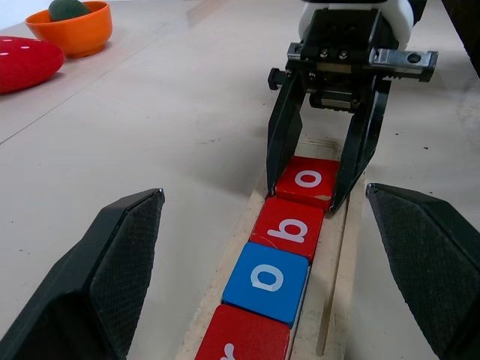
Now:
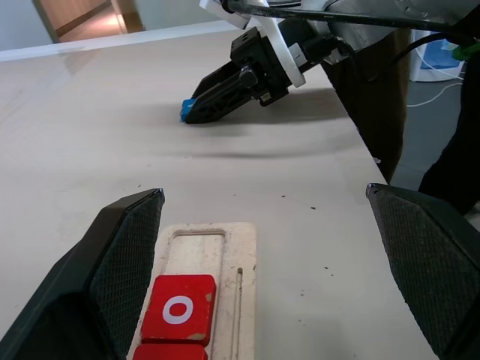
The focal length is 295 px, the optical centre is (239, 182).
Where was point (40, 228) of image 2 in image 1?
[178, 118]
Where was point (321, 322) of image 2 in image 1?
hidden
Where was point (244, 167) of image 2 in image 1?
hidden
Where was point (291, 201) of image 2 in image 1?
[407, 140]
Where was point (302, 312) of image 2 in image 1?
hidden
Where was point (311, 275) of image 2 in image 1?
hidden
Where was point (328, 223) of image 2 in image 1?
[443, 164]
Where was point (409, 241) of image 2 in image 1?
on the gripper
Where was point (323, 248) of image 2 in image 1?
[433, 181]
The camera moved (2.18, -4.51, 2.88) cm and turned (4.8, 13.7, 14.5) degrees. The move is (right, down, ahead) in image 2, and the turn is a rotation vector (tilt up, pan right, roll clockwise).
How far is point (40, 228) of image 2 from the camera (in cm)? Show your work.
Same point in image 1: (178, 118)
Lens distortion: small
With the camera's turn undone = (178, 118) rotated by (-4.8, -13.7, -14.5) degrees = (89, 167)
Shift in y = 167 - 228 = -61 px
Pixels from centre = 167 - 182 = -15 px
Depth = (focal length · move down - pixels from centre · move ahead) / shift = (295 · (-4.51) - (-15) · 2.88) / (-61) = (-1330.45 - (-43.2)) / (-61) = -1287.25 / (-61) = 21.1 cm
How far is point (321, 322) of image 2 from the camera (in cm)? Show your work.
Same point in image 1: hidden, so can't triangulate
Depth by eye ≈ 13.1 cm
